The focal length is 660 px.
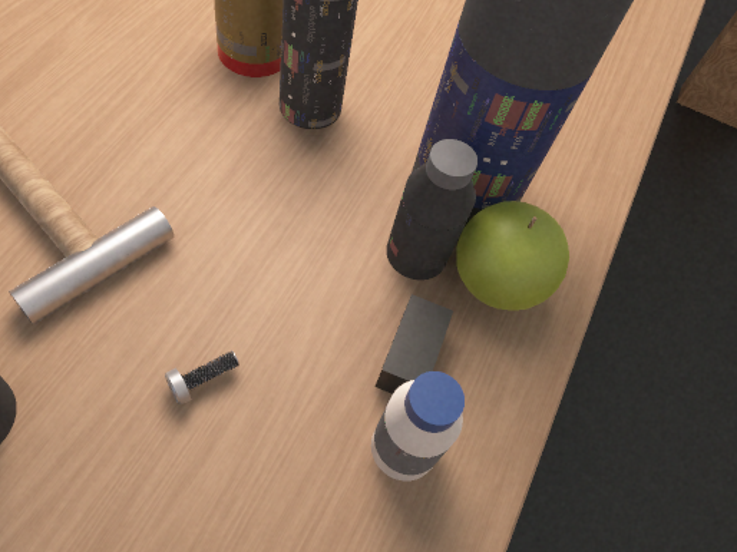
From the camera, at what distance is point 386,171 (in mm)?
545

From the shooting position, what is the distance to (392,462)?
39.5 cm

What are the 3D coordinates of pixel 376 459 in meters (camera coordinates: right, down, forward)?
(0.005, 0.116, 0.416)

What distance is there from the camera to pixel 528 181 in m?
0.480

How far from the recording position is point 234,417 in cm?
42.1

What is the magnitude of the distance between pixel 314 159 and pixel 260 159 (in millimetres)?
44

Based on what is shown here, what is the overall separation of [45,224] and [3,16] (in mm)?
247

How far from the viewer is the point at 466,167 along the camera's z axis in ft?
1.349

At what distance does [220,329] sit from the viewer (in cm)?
45.1

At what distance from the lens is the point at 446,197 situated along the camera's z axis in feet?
1.382

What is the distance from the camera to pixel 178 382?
404 millimetres

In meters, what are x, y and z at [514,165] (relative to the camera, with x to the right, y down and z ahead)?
(0.097, -0.074, 0.448)

